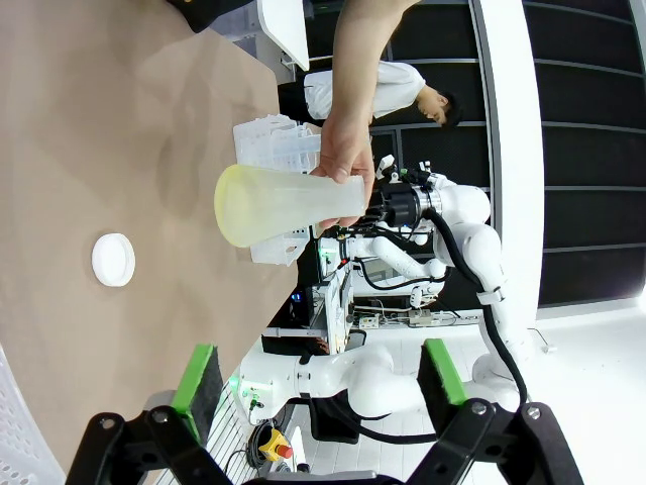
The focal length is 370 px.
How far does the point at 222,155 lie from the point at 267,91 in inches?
13.18

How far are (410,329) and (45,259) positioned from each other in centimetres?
507.7

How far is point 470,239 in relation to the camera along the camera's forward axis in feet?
2.105

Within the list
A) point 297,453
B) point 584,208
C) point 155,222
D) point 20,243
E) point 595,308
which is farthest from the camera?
point 595,308

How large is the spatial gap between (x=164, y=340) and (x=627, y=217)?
579.1 cm

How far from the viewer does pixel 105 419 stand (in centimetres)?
9.2

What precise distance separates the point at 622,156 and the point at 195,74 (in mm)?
5447

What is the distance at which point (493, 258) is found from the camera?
637mm

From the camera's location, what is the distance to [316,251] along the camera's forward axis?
1942 mm

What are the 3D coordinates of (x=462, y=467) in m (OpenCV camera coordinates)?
(0.039, 0.059, 0.082)

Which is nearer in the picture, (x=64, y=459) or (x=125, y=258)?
(x=64, y=459)

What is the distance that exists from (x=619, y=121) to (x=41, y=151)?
5.627 meters

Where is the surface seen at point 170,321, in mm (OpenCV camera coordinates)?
(-190, 91, 426)

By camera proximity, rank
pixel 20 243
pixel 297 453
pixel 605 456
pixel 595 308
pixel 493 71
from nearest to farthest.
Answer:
pixel 20 243
pixel 297 453
pixel 605 456
pixel 493 71
pixel 595 308

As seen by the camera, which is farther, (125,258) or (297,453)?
(297,453)

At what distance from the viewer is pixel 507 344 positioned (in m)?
0.625

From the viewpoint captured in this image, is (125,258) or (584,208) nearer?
(125,258)

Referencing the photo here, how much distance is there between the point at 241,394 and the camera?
0.869 m

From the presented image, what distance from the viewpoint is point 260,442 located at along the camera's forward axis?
947mm

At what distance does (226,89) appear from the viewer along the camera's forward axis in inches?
24.16

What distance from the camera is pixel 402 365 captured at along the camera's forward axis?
14.005 ft

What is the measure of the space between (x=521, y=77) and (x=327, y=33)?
2.471 m

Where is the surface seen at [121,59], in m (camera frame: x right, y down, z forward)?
(-0.225, -0.214, 0.329)
